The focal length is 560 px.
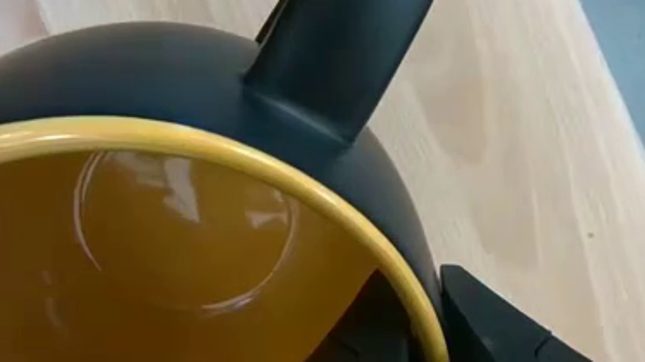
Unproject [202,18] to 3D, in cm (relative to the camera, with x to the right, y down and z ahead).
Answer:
(-4.4, -6.0, 21.6)

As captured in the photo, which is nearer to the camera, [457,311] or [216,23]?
[457,311]

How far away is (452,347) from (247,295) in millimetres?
83

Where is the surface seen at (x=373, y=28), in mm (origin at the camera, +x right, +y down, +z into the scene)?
(8, -24, 89)

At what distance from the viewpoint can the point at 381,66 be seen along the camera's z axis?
3.56 inches

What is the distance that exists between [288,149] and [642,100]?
4.315ft

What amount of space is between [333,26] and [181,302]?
9.9 centimetres

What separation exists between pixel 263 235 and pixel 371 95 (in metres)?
0.07

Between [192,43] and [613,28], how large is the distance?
4.265ft

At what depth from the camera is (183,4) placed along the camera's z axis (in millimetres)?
216

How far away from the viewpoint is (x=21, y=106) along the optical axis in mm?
76

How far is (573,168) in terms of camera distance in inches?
8.48

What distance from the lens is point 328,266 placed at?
5.67 inches

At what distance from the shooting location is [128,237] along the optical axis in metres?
0.15

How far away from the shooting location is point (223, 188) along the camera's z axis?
0.493 feet

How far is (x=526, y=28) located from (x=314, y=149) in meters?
0.17

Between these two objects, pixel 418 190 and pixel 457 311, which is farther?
pixel 418 190

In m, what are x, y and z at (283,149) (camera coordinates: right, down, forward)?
(-0.005, -0.004, 0.078)

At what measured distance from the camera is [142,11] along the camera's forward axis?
0.21m

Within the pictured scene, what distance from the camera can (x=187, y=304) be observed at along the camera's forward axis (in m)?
0.16

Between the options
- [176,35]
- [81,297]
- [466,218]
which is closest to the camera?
[176,35]

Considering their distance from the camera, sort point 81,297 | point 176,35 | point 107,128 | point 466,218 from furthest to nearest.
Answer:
point 466,218 > point 81,297 > point 176,35 > point 107,128

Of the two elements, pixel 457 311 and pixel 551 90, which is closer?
pixel 457 311
